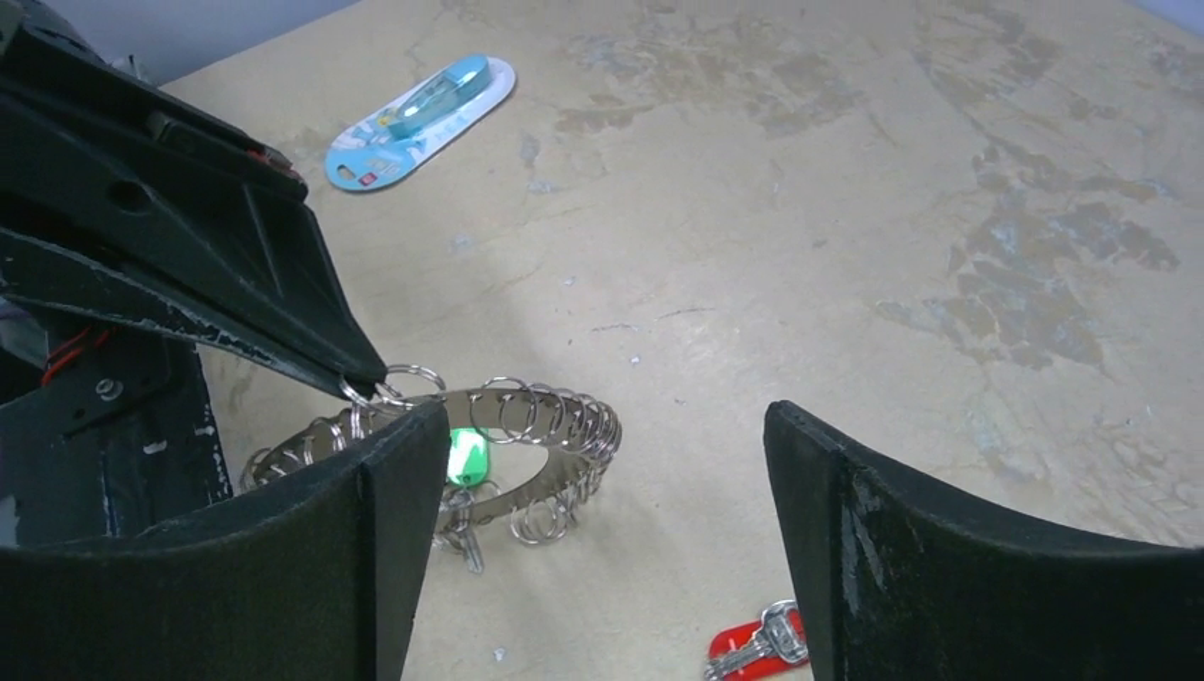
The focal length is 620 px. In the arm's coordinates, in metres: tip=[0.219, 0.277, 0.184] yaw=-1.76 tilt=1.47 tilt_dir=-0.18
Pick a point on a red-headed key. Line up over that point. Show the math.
Red-headed key: pixel (758, 649)
Going straight down, the gripper lands at: (653, 576)
Error right in the picture ≈ 0.045 m
Error up in the picture ≈ -0.032 m
Picture right, in the arm's axes = (cos(yaw), sin(yaw)) = (cos(-1.76), sin(-1.76)) = (-0.188, -0.982)
Picture up, in the arm's axes = (-sin(yaw), cos(yaw)) = (0.982, -0.188)
Move = error right × picture right + error up × picture up = 0.045 × (-0.188, -0.982) + (-0.032) × (0.982, -0.188) = (-0.040, -0.038) m
Goal = tip + move = (0.219, 0.277) + (-0.040, -0.038) = (0.179, 0.239) m
Distance to move = √((-0.040)² + (-0.038)²) = 0.055 m
Lined up to begin with (within 0.02 m)? 0.055 ≥ 0.02, so no
